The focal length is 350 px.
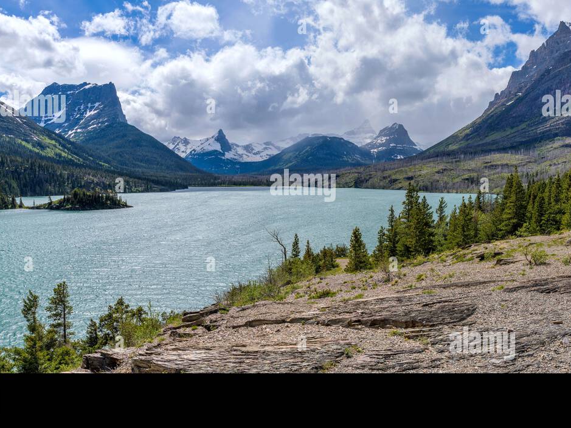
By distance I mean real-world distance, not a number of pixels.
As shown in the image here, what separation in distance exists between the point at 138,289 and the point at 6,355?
27769mm

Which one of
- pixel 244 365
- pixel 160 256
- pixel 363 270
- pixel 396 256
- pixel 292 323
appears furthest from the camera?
pixel 160 256

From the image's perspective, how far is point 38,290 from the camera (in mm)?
58190

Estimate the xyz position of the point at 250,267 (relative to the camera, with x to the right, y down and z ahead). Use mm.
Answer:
(-6958, 10714, 69893)

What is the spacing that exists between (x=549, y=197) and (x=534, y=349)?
68.5 m

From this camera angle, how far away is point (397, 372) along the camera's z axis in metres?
12.3

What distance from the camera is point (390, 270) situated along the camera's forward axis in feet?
134

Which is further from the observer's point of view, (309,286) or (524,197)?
(524,197)

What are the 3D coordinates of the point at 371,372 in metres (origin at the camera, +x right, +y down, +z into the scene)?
(3.18, 5.80, 12.48)

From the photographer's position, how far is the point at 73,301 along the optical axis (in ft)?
175

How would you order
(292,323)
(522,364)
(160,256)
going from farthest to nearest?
(160,256)
(292,323)
(522,364)

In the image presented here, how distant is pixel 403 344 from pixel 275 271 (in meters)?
45.1

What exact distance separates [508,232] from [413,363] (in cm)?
6240

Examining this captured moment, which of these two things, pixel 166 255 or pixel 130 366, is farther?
pixel 166 255

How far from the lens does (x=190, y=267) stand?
2799 inches

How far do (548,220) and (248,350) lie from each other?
66360 mm

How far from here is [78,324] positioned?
4526cm

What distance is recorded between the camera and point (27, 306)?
3952 cm

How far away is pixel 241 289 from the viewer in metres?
46.8

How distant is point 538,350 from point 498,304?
668cm

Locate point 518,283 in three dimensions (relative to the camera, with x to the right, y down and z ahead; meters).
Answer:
(15.42, 4.56, 22.04)

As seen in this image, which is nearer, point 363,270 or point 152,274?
point 363,270

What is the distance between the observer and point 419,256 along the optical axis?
56.6 m
